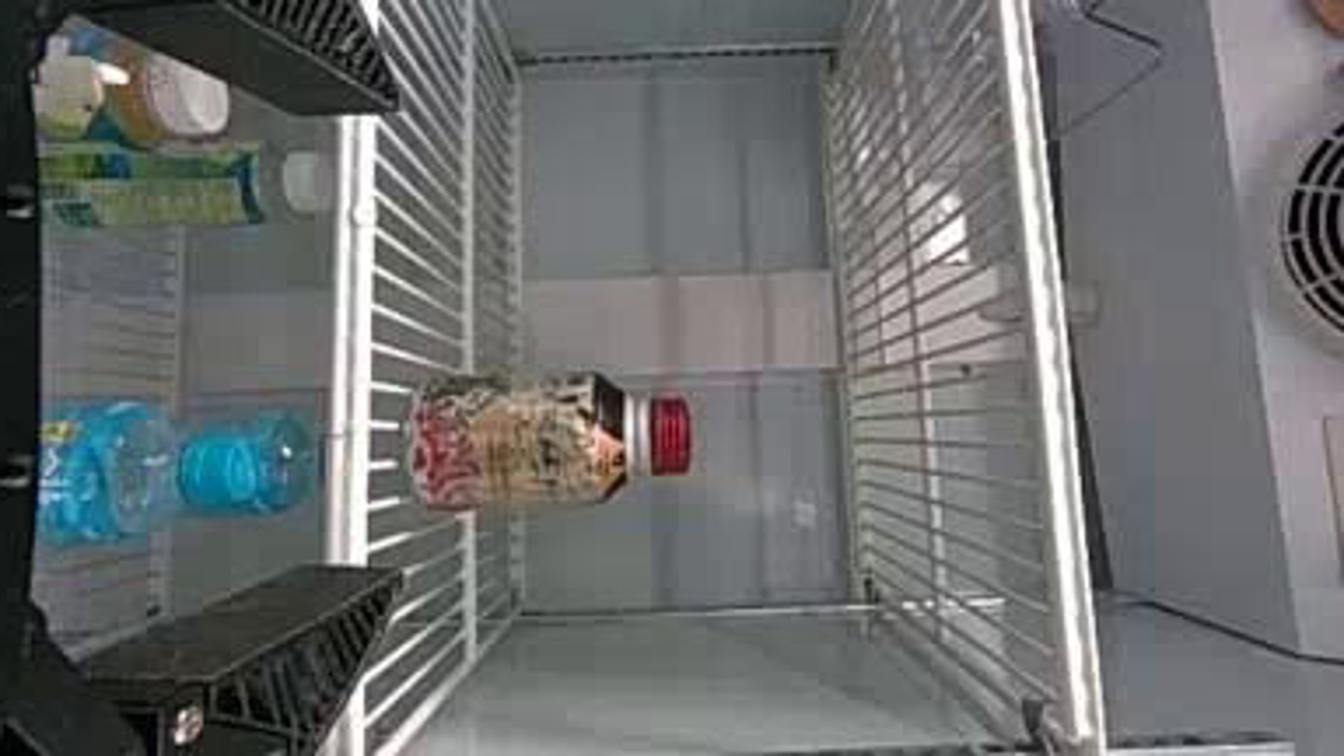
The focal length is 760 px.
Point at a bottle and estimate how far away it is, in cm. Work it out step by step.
Position in the image: (519, 442)
Edge pixels: (407, 444), (690, 435)
Size in the image = sqrt((690 - 407)^2 + (444 - 435)^2) = 283 px
Actual size: about 13.0 cm
Depth = focal length * actual size / size in the image = 760 * 13.0 / 283 = 34.9 cm
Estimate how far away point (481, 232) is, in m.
0.538
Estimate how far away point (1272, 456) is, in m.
0.438
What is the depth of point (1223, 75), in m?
0.465
